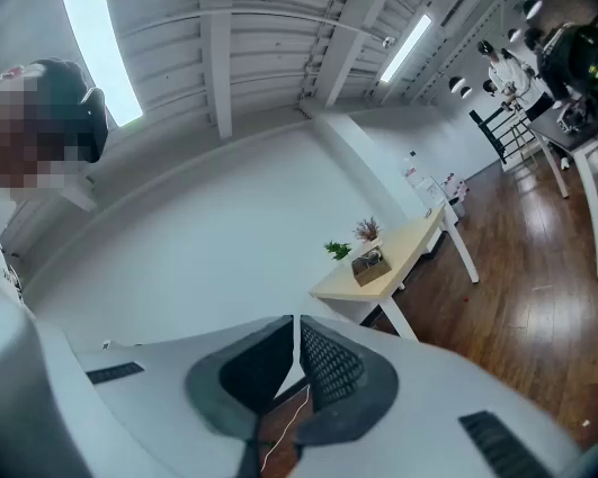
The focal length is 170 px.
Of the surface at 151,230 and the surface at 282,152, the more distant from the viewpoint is the surface at 282,152.
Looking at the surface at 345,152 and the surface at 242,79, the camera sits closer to the surface at 242,79.
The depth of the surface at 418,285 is 162 centimetres.
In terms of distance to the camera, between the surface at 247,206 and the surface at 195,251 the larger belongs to the surface at 247,206.
